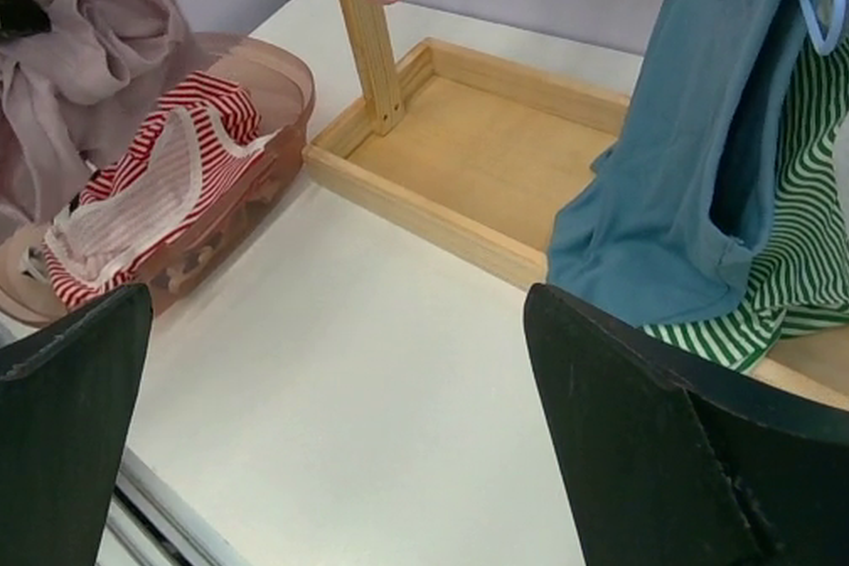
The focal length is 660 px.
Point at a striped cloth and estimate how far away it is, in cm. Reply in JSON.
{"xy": [196, 145], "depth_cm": 74.7}
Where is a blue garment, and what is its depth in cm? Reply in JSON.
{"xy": [657, 243], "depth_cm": 51.7}
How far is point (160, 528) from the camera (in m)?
0.560
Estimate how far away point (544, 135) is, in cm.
74.4
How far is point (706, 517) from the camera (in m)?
0.076
